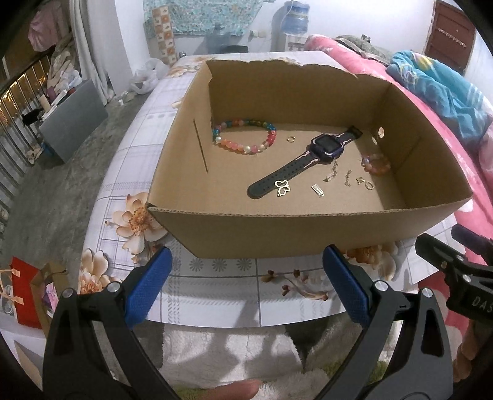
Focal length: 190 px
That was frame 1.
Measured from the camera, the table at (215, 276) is one hundred seventy-two millimetres away.
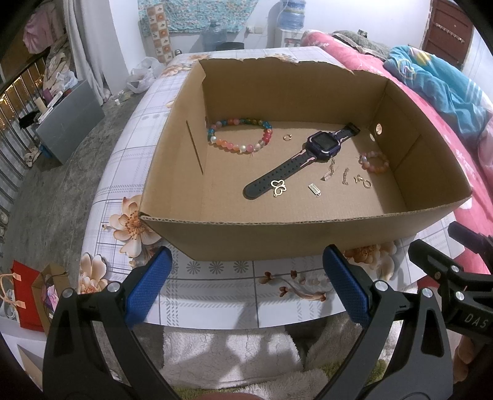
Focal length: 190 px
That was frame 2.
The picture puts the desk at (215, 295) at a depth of one hundred sixty-three millimetres.
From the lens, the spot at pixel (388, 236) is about one hundred forty-five millimetres away.
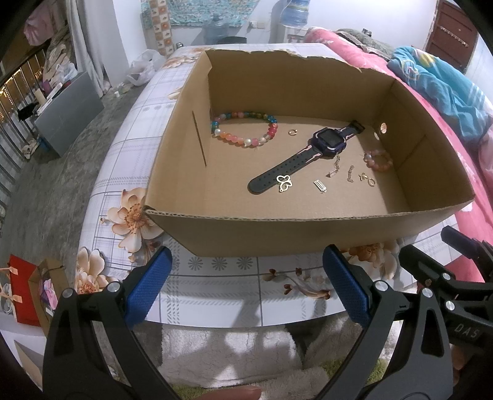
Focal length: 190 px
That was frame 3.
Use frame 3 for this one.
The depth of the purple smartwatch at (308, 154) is two hundred twenty-nine millimetres.
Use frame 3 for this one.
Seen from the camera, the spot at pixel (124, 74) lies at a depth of one thousand one hundred sixty-seven millimetres.
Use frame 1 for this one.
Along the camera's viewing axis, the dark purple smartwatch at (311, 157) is two hundred forty-one millimetres out.
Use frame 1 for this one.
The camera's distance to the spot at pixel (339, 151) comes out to two hundred thirty-eight millimetres.
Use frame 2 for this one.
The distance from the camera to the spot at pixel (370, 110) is two hundred fifty-one millimetres.
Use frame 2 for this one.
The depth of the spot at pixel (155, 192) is ninety-eight millimetres.
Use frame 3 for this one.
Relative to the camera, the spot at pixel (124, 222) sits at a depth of one hundred eighty-five millimetres.
